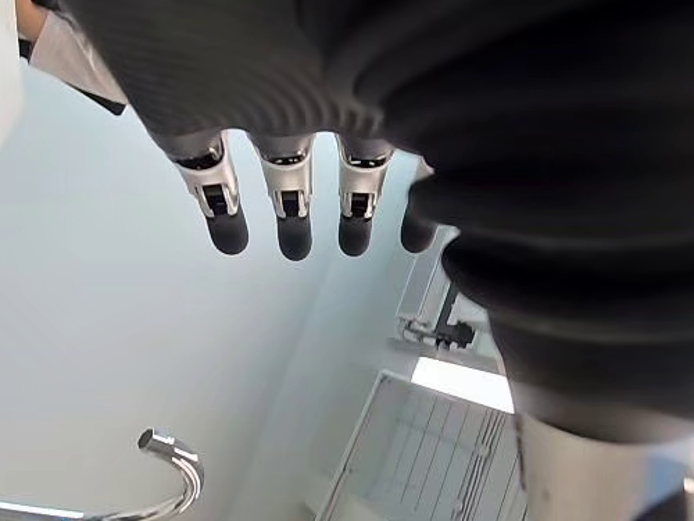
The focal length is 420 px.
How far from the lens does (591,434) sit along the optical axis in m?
0.071

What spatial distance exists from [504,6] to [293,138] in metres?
0.086

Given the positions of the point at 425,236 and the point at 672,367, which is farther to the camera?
the point at 425,236

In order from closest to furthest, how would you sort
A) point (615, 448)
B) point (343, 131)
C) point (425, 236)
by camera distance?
point (615, 448) → point (343, 131) → point (425, 236)

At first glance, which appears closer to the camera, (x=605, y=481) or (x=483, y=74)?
(x=483, y=74)

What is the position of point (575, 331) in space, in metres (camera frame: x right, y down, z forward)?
(0.034, 0.011, 0.061)

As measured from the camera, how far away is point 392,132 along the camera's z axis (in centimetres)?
7.8

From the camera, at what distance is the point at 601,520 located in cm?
8.0

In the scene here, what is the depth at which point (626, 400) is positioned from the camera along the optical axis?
0.065 meters

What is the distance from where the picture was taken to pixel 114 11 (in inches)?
2.82

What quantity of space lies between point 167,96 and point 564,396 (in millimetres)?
95

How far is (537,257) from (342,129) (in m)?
0.056

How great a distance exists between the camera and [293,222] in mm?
191

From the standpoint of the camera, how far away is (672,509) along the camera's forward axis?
0.076 m

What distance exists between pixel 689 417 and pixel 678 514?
0.029 meters

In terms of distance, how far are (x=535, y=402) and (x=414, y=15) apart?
6.8 centimetres

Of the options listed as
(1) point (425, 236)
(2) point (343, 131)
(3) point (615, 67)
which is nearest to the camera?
(3) point (615, 67)

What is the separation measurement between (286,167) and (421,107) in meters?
0.099

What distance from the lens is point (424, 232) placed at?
0.186 m

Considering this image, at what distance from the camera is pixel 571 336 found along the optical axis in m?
0.063

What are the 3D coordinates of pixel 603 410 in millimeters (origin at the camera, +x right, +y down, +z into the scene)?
(43, 25, 67)

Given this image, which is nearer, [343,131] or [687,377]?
[687,377]

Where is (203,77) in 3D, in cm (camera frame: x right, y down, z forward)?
(-2.7, -3.5, 8.3)
